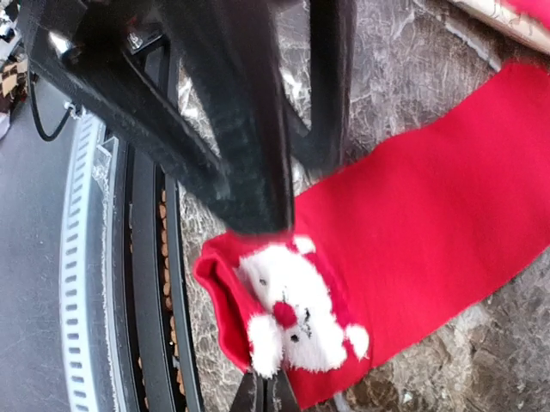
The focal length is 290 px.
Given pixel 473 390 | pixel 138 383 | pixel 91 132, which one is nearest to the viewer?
pixel 473 390

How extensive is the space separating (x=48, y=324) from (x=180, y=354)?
0.15 m

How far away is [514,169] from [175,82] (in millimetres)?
160

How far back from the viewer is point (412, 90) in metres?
0.10

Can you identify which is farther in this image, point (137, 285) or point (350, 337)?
point (137, 285)

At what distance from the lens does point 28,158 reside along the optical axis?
208mm

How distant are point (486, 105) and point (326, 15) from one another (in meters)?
0.07

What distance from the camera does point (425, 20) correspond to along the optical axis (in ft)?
0.30

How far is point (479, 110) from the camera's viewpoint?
8.5 cm

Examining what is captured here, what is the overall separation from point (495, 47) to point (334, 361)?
0.459 feet

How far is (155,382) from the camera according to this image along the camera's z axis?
0.462 ft

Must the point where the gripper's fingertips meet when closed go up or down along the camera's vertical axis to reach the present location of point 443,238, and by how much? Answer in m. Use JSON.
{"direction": "up", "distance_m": 0.019}

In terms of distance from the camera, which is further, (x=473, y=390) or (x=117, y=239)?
(x=117, y=239)

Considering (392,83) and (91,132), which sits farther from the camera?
(91,132)

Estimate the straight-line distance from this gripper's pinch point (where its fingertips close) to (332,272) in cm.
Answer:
3.0

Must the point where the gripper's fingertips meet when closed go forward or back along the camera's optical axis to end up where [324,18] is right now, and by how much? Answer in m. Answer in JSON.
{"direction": "back", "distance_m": 0.020}

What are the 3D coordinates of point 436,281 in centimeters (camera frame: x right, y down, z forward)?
(6.0, 2.6, 9.0)

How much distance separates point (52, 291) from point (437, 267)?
9.70 inches

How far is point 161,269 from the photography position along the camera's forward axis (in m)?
0.14

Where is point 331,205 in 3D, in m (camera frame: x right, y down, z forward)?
(0.023, 0.000, 0.102)

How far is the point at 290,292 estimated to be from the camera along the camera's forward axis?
0.10m

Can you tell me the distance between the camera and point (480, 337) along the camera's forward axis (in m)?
0.08

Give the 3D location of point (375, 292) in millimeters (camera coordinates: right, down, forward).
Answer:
(39, 30, 97)

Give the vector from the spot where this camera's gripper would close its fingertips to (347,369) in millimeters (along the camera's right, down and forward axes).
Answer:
(29, 31, 16)

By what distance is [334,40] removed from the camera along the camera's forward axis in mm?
64

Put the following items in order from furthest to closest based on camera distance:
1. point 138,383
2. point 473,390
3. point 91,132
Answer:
point 91,132, point 138,383, point 473,390

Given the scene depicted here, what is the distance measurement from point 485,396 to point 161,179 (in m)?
0.18
